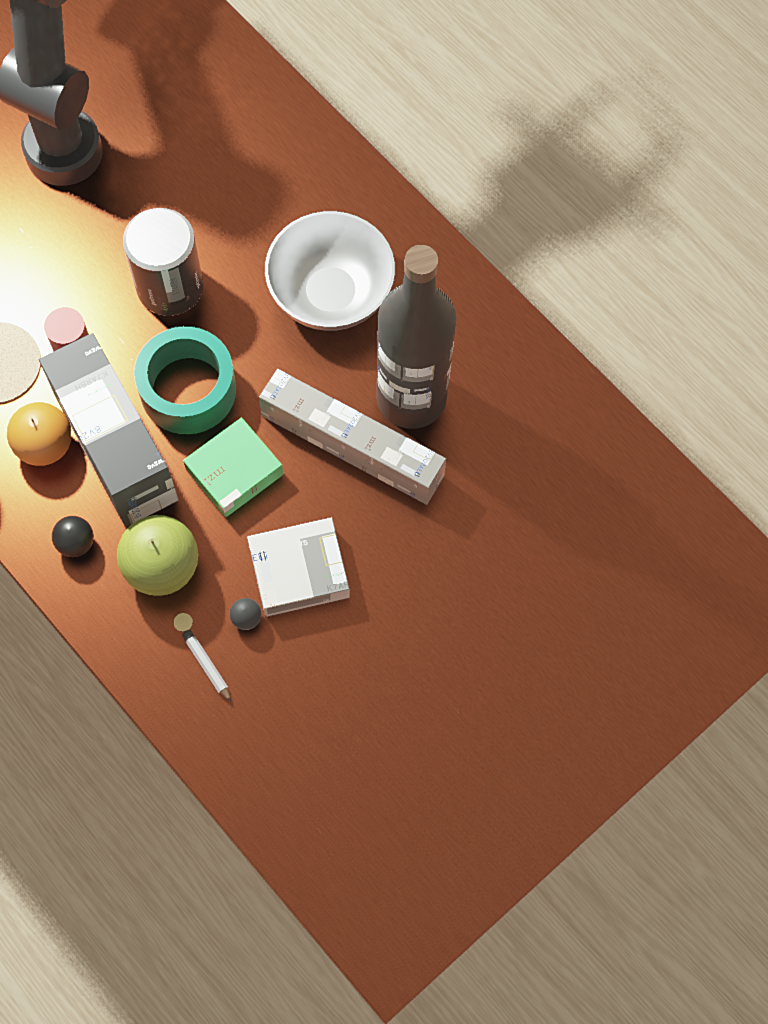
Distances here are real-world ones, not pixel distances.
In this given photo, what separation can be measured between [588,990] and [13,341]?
1.230 meters

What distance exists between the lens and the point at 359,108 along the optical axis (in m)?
2.751

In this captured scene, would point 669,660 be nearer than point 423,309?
No

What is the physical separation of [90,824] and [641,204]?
4.457ft

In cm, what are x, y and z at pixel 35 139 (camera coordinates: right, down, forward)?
(-38.9, -41.6, 177.4)

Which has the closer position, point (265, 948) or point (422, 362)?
point (422, 362)

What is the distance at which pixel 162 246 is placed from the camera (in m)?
1.645

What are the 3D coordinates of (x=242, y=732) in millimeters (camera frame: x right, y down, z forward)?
(-141, 220, 1585)

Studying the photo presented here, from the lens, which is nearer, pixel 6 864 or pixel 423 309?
pixel 423 309

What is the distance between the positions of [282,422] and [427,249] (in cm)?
32.4

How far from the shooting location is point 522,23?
9.236 ft

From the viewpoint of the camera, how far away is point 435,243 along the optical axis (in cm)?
177.5

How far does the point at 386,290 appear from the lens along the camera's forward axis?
5.612 feet

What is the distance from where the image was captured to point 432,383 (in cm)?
160.0

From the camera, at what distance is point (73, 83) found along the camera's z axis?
166.6 cm

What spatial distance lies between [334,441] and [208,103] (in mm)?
465

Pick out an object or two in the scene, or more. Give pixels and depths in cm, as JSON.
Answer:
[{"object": "pencil", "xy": [206, 663], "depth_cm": 159.8}, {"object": "can", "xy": [163, 261], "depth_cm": 163.9}]

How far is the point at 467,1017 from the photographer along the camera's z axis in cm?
224.2
